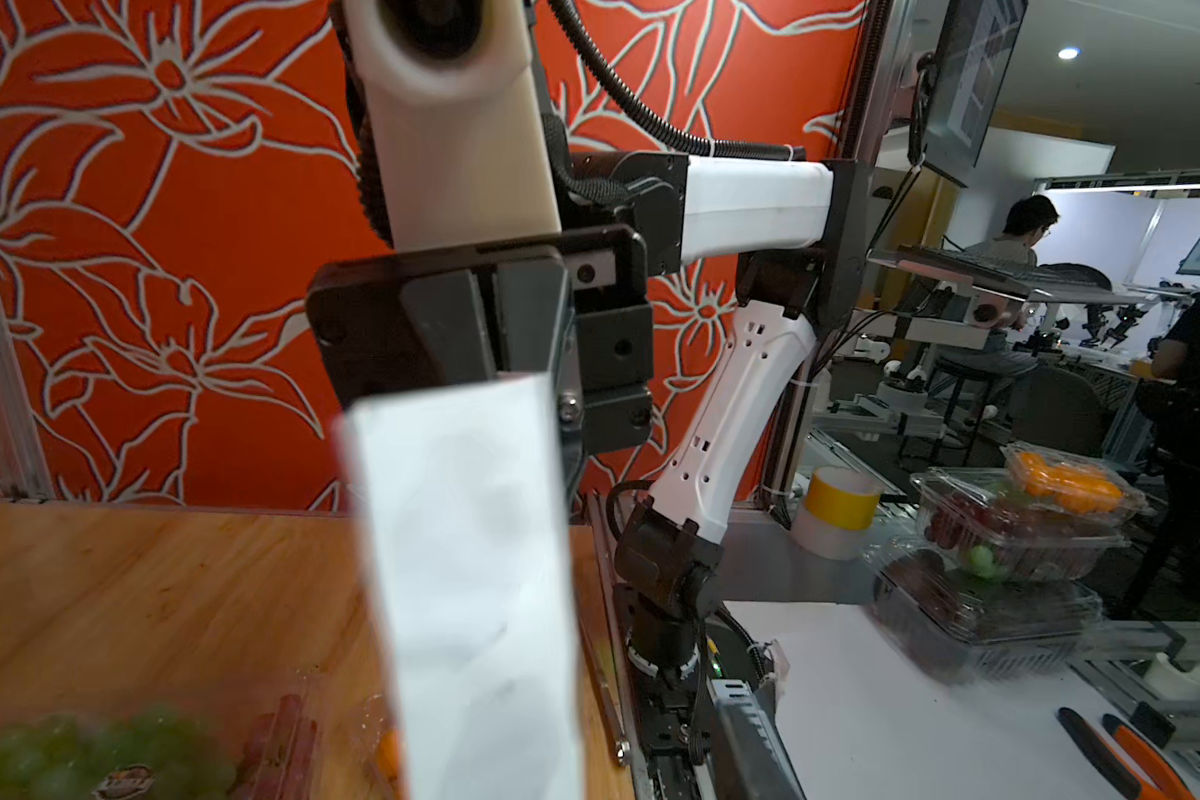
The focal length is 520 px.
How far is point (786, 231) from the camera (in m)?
0.338
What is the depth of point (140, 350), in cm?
64.3
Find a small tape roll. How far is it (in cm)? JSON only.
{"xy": [841, 499], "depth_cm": 68.8}
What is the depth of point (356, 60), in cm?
12.3
